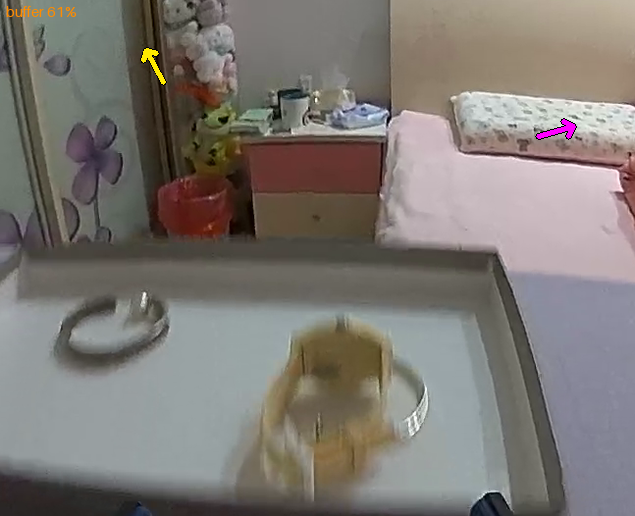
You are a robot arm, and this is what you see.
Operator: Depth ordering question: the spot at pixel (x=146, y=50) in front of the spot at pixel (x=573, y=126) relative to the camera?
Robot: no
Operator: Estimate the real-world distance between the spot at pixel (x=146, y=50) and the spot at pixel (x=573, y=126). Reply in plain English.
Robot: I get 4.9 ft.
